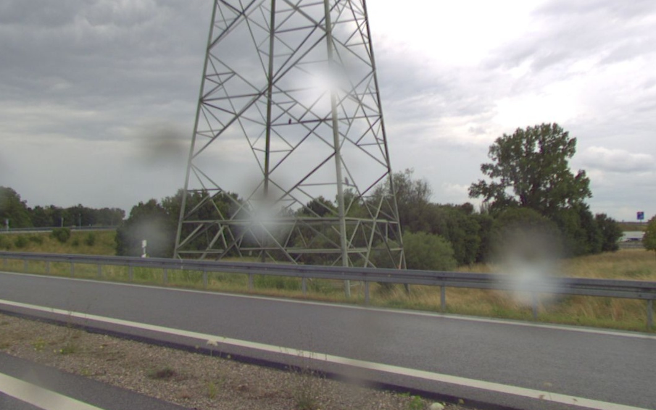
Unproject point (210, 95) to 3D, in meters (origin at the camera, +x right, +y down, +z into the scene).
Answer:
(-6.36, -5.74, 33.17)

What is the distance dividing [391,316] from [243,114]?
22323 millimetres

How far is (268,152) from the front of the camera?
40673mm

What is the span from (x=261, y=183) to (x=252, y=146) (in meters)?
2.61

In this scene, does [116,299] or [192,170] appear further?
[192,170]

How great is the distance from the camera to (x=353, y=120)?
106 feet

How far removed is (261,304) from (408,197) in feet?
160

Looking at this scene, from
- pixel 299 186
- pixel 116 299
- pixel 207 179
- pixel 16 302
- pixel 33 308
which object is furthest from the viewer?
pixel 207 179

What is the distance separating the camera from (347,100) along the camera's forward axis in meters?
38.2

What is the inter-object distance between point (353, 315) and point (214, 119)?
22870mm

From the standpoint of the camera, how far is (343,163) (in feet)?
98.9

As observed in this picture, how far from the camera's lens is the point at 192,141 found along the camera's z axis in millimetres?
32995

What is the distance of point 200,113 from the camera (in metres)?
33.2

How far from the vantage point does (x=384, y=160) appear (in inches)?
1448

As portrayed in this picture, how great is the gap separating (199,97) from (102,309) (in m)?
23.1

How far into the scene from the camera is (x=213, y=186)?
105 ft

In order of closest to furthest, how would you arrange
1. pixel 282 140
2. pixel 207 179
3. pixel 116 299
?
pixel 116 299, pixel 207 179, pixel 282 140

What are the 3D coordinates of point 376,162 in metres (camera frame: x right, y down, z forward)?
(2.96, -2.55, 37.71)

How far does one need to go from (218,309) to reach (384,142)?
26.1 m

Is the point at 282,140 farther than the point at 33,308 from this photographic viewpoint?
Yes

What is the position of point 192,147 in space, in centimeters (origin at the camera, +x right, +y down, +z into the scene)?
(-731, -301, 3293)

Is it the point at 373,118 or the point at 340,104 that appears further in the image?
the point at 373,118

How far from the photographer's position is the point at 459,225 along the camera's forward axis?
79.6 metres
